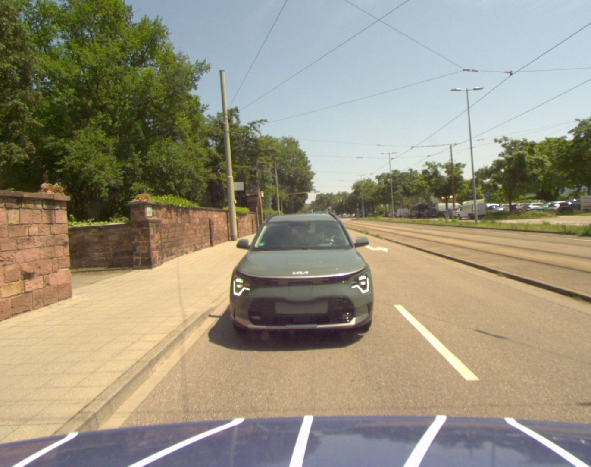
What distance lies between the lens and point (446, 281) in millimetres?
9253

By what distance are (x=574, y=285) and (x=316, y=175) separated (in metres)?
69.2

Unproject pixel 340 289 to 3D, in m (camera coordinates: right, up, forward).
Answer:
(0.52, -0.63, 4.47)

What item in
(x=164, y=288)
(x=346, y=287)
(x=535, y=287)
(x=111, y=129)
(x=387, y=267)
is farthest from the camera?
(x=111, y=129)

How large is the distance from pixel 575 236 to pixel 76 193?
4374cm

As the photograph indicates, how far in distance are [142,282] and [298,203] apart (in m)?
67.4

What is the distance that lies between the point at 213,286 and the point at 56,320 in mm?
3506

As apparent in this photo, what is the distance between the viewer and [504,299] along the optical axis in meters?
7.29

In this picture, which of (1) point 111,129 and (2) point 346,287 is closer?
(2) point 346,287

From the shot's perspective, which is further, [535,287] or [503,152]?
[503,152]

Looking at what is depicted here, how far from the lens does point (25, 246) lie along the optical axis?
21.8 feet

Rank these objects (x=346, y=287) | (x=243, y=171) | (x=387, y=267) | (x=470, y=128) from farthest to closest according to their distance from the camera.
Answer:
(x=243, y=171) > (x=470, y=128) > (x=387, y=267) > (x=346, y=287)

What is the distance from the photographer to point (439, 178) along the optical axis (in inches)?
2434

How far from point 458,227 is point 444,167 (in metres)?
36.6

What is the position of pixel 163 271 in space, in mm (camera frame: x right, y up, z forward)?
(-4119, -1163, 12512)

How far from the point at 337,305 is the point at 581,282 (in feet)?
20.9

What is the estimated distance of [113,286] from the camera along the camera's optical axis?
1006cm

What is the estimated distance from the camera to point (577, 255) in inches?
448

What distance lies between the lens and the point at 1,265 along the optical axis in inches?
240

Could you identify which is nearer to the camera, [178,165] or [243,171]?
[178,165]

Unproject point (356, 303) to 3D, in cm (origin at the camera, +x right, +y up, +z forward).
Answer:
(72, -81, 460)

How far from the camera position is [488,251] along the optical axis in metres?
13.9

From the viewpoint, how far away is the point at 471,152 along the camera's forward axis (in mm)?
28031
